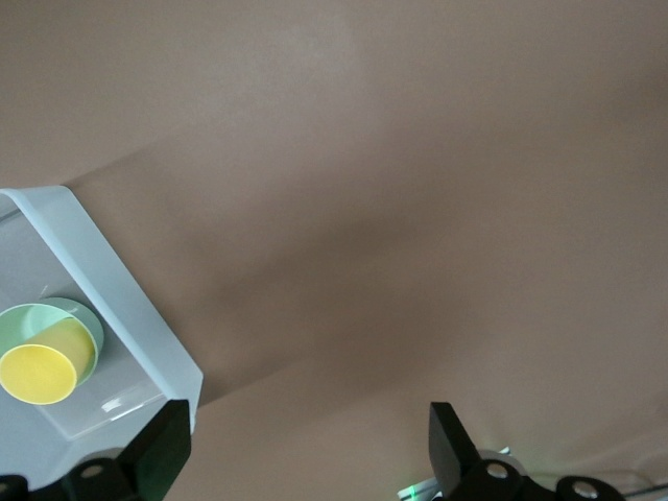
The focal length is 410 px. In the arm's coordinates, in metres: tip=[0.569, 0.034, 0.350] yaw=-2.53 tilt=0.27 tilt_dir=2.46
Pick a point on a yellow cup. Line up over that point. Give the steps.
Yellow cup: at (42, 372)
Going straight down, the gripper lands at: (305, 206)
Offset right in the image ~ -0.291 m
Offset up in the image ~ -0.144 m
Image right, in the arm's axes = (cos(yaw), sin(yaw)) = (cos(-2.53), sin(-2.53)) = (-0.819, -0.574)
Image up, in the arm's axes = (-sin(yaw), cos(yaw)) = (0.574, -0.819)
Move = offset right * image right + offset up * image up = -0.291 * (-0.819, -0.574) + (-0.144) * (0.574, -0.819) = (0.156, 0.285) m
New position = tip + move = (0.569, 0.034) + (0.156, 0.285) = (0.725, 0.319) m
Length of the move = sqrt(0.156**2 + 0.285**2) = 0.325 m
Lined up already (within 0.02 m)? 0.325 >= 0.02, so no
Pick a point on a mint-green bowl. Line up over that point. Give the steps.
Mint-green bowl: at (77, 318)
Going straight down, the gripper lands at: (305, 206)
Offset right in the image ~ -0.281 m
Offset up in the image ~ -0.117 m
Image right, in the arm's axes = (cos(yaw), sin(yaw)) = (cos(-2.53), sin(-2.53)) = (-0.819, -0.574)
Image up, in the arm's axes = (-sin(yaw), cos(yaw)) = (0.574, -0.819)
Move = offset right * image right + offset up * image up = -0.281 * (-0.819, -0.574) + (-0.117) * (0.574, -0.819) = (0.163, 0.257) m
New position = tip + move = (0.569, 0.034) + (0.163, 0.257) = (0.732, 0.291) m
Length of the move = sqrt(0.163**2 + 0.257**2) = 0.304 m
Lined up already (within 0.02 m)? 0.304 >= 0.02, so no
